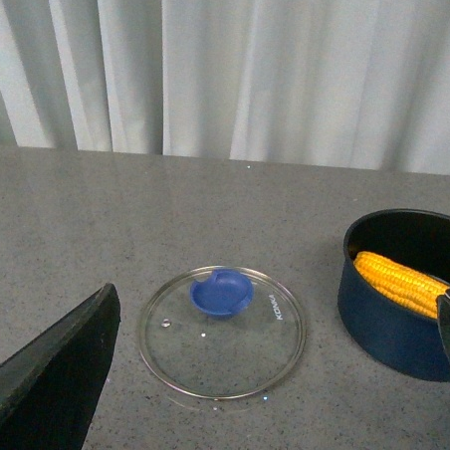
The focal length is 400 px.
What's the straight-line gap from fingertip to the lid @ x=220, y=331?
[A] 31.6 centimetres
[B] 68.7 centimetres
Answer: A
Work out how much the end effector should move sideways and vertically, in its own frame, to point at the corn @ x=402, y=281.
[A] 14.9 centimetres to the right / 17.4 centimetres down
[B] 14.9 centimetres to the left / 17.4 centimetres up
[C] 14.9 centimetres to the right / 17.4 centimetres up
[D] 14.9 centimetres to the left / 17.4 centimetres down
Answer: A
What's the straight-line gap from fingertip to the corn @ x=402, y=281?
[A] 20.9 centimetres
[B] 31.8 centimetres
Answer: B
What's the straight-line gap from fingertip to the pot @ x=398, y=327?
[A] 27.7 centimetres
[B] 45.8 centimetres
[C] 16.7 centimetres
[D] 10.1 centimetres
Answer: A
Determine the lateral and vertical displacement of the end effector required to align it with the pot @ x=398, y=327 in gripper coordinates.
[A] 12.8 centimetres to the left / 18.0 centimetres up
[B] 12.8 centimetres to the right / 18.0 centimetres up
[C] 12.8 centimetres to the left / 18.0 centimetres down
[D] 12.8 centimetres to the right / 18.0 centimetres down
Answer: D
